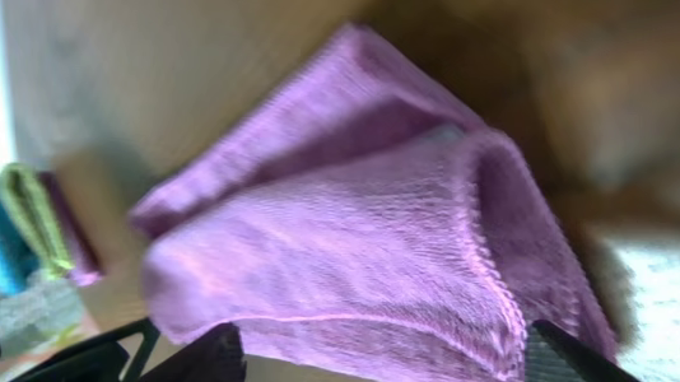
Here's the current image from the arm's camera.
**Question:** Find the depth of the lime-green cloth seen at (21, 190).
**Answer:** about 19 inches

